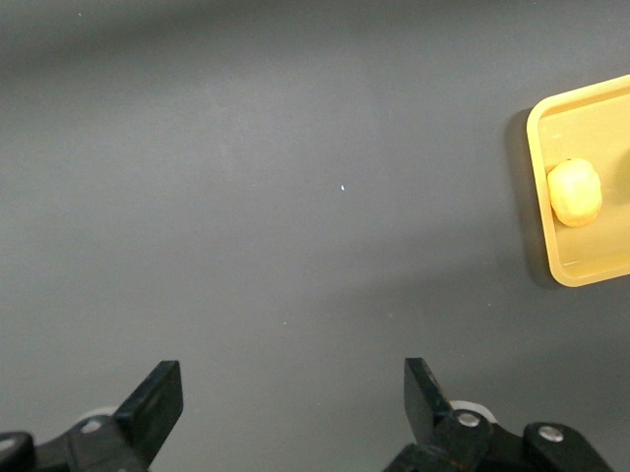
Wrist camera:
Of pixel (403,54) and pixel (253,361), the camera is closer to pixel (403,54).
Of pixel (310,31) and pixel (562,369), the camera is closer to pixel (310,31).
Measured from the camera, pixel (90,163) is 0.538 metres away.
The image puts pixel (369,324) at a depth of 0.576 metres.
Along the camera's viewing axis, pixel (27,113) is 0.527 metres out.
